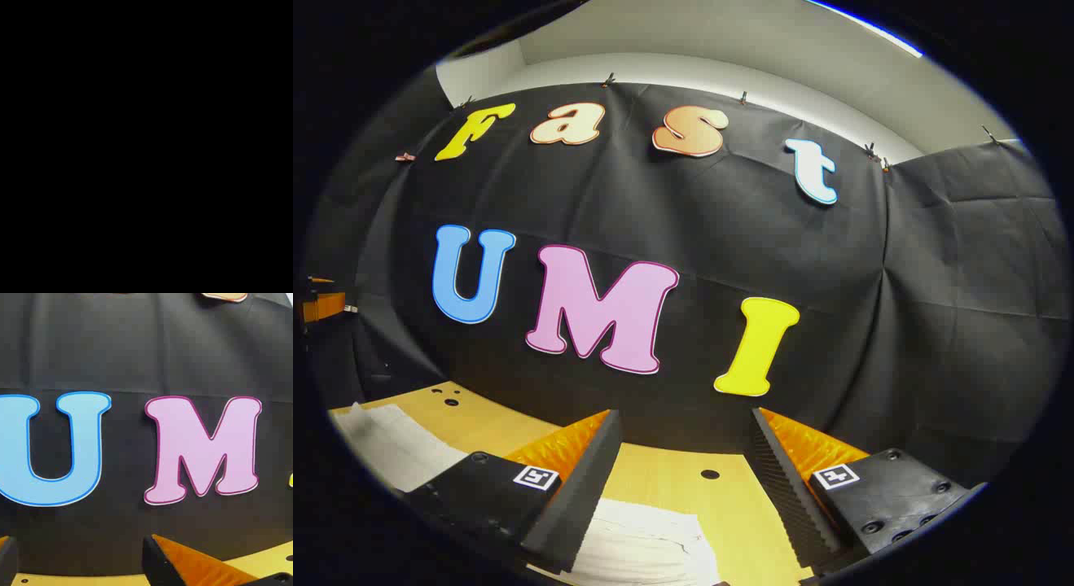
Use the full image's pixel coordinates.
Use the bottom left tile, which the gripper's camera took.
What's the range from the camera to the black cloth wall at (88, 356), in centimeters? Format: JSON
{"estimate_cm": 55.3}
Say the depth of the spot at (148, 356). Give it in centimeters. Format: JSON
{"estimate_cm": 59.5}
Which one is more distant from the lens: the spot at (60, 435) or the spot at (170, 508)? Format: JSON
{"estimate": "spot at (170, 508)"}
